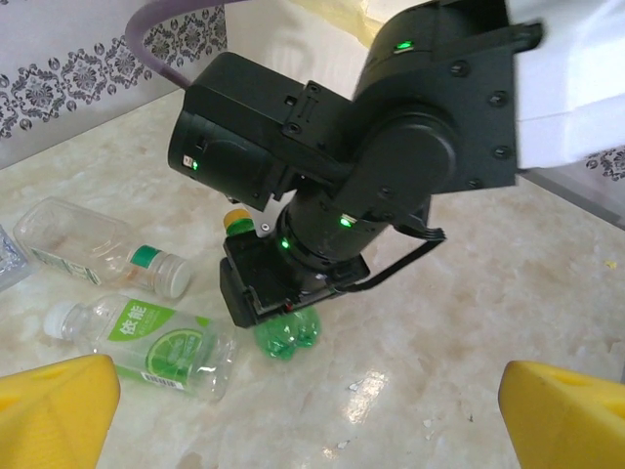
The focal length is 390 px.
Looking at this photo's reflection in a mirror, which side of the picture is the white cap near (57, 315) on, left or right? right
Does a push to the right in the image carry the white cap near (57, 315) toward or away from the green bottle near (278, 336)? toward
